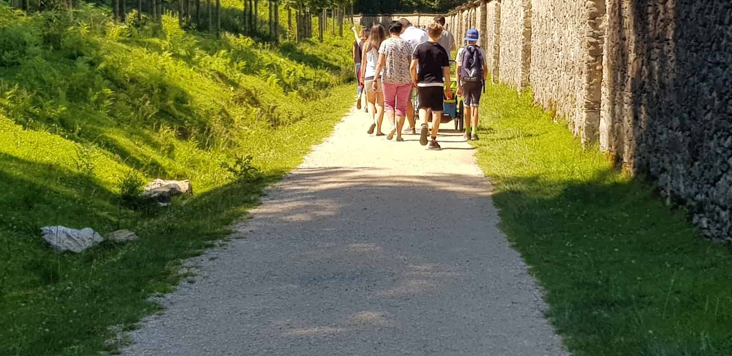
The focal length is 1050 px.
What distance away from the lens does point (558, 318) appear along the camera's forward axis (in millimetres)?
6774

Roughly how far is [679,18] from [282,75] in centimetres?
1589

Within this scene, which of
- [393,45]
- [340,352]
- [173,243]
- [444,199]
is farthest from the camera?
[393,45]

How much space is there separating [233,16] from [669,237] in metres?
30.1

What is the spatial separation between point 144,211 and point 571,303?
199 inches

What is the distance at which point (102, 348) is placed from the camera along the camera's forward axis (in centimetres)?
631

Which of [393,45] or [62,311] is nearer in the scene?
[62,311]

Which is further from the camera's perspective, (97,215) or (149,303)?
(97,215)

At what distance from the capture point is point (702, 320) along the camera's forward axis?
6421 millimetres

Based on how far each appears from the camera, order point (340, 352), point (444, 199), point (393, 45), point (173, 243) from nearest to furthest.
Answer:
point (340, 352), point (173, 243), point (444, 199), point (393, 45)

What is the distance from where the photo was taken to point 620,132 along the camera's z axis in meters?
12.8

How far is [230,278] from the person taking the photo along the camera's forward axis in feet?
25.9

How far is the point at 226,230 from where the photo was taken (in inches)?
379

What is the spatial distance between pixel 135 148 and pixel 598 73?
6380 mm

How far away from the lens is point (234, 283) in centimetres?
778

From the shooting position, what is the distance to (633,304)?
276 inches

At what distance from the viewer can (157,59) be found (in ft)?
60.3

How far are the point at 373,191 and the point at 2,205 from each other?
3962mm

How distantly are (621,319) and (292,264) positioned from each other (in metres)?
2.78

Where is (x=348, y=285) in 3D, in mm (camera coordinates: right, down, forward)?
(-111, 772, 7725)

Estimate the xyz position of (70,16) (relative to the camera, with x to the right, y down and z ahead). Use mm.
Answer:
(-4981, -2777, 18484)

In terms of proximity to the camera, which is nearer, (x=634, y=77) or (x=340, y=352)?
(x=340, y=352)

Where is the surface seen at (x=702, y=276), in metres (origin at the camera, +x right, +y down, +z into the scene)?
(2.51, 0.74, 7.63)
